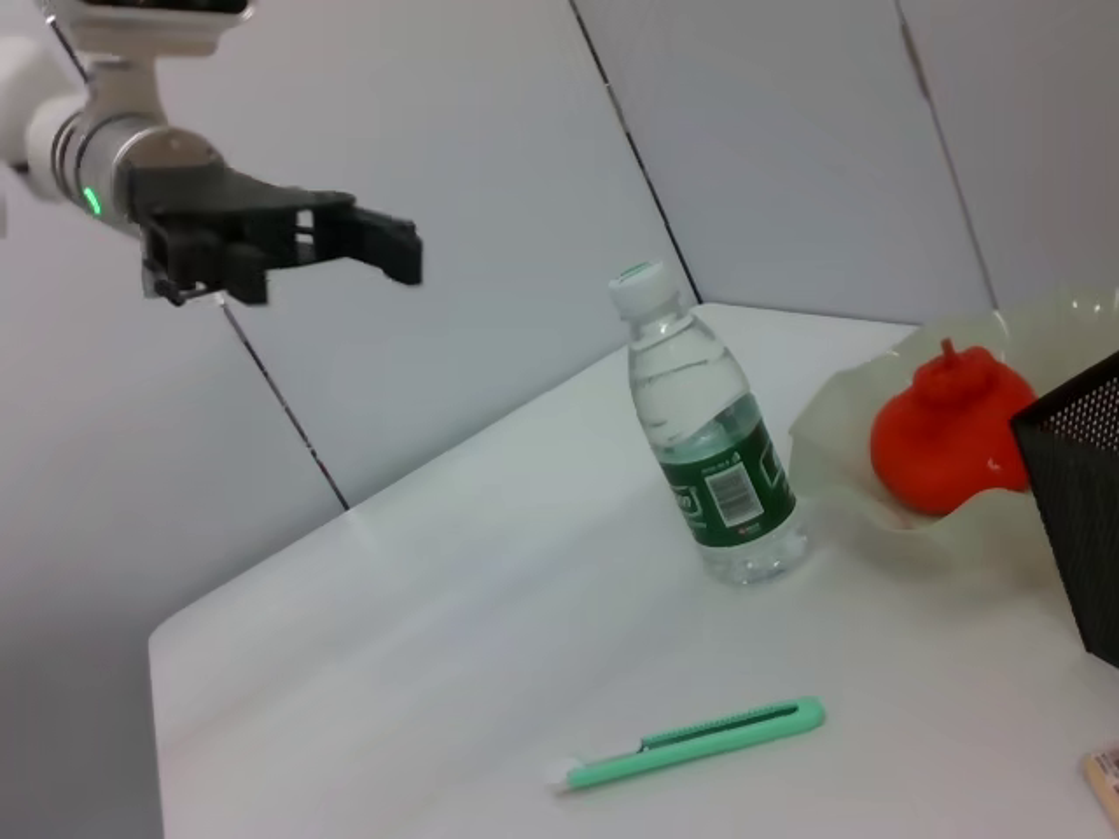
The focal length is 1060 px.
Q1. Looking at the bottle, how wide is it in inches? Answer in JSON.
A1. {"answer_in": 2.3}

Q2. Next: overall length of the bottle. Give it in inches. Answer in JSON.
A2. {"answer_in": 7.1}

